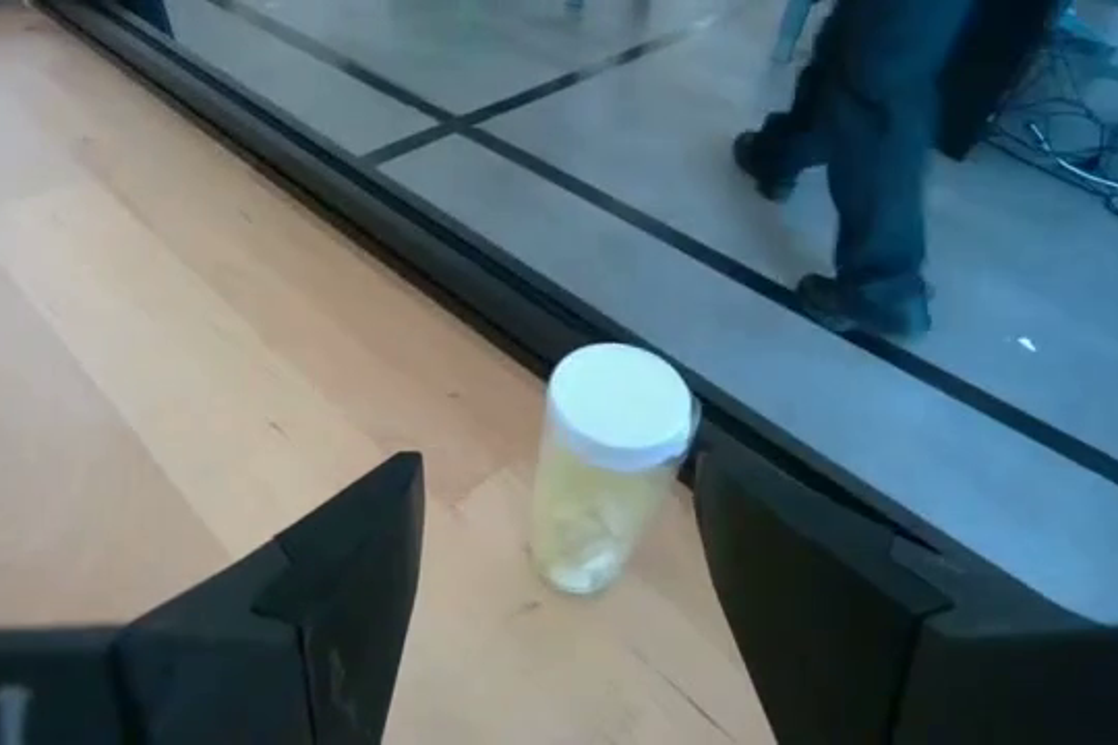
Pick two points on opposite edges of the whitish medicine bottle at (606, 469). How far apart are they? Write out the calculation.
Real span: about 2.6 cm
Edge pixels: (540, 460), (671, 479)
Apparent span = sqrt((671 - 540)^2 + (479 - 460)^2) = 132 px
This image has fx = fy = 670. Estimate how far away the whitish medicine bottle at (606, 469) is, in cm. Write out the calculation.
Distance = focal length * real span / apparent span = 670 * 2.6 / 132 = 13.2 cm
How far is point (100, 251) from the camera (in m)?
0.243
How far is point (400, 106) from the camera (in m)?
2.116
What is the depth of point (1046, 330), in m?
1.568
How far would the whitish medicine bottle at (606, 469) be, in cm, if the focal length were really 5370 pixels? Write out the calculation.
Distance = focal length * real span / apparent span = 5370 * 2.6 / 132 = 105.8 cm
